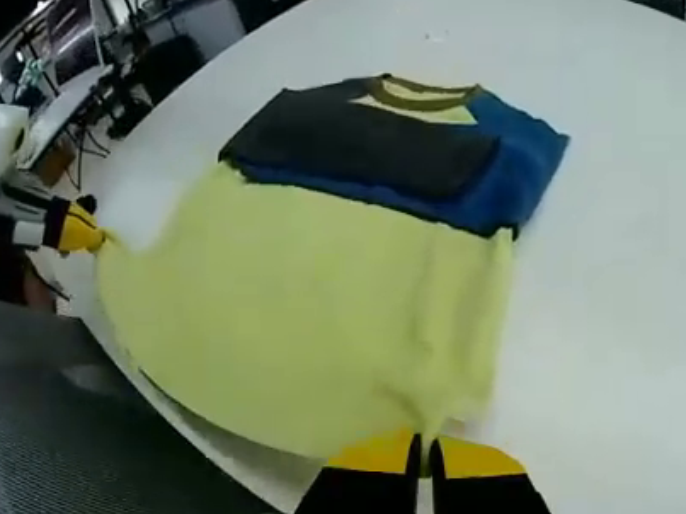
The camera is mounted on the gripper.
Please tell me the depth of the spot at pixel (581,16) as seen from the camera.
It's 479 mm away.
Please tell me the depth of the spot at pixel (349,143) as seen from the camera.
It's 346 mm away.
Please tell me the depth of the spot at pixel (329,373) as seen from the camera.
It's 215 mm away.
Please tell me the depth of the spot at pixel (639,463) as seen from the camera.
It's 135 mm away.
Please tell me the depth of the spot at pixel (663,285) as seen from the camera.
It's 190 mm away.
